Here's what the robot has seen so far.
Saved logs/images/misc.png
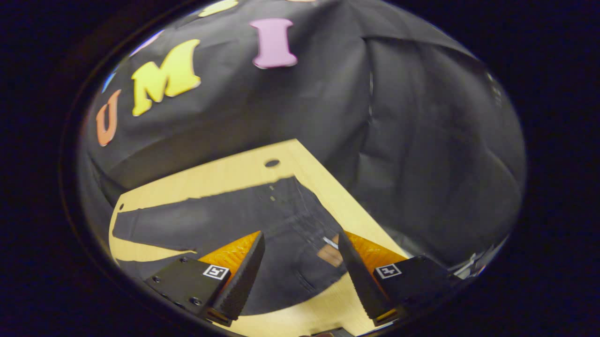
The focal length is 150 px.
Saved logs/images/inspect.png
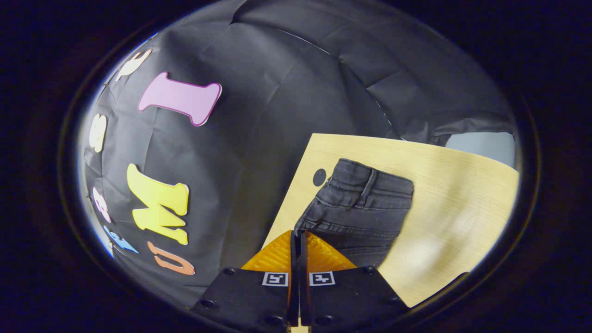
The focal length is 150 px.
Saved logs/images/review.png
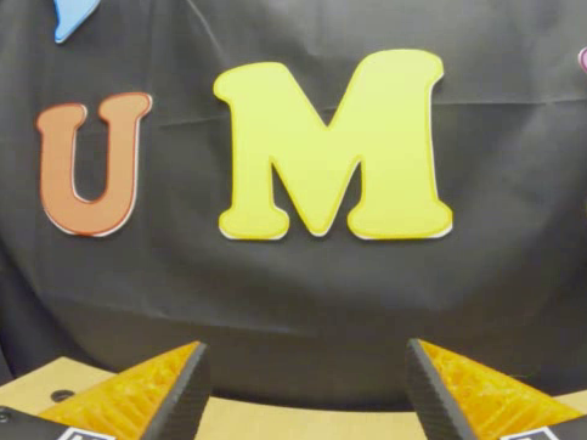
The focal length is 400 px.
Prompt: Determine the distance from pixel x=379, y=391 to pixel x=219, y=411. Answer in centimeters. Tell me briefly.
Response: 31.5 cm

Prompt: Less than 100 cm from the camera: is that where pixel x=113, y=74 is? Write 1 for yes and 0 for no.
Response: 1

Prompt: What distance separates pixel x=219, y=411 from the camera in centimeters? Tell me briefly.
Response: 68.1 cm from the camera.

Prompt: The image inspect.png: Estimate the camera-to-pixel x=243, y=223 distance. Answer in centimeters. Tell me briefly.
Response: Depth: 53.6 cm.

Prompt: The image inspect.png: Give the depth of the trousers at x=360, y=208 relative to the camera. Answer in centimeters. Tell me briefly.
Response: That's 16.5 cm.

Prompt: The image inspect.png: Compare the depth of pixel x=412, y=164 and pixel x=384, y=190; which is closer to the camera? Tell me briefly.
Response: That's pixel x=384, y=190.

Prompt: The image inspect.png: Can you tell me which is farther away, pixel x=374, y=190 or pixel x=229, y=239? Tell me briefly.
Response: Pixel x=229, y=239 is the more distant one.

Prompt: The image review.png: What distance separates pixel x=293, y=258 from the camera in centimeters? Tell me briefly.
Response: Maybe 62.3 cm.

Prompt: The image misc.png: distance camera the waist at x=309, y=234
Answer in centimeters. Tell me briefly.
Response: Estimated at 26.0 cm.

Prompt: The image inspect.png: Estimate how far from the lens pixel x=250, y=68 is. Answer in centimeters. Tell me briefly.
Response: About 39.0 cm.

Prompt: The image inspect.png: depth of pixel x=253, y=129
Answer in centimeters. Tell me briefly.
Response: Looks like 46.7 cm.

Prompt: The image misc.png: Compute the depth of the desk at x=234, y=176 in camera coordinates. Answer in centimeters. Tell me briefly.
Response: The camera is 46.5 cm from the desk at x=234, y=176.

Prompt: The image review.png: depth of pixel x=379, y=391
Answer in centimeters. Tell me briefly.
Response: Depth: 63.9 cm.

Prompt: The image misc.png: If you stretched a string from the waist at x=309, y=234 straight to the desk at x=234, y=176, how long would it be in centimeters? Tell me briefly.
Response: ~33.6 cm

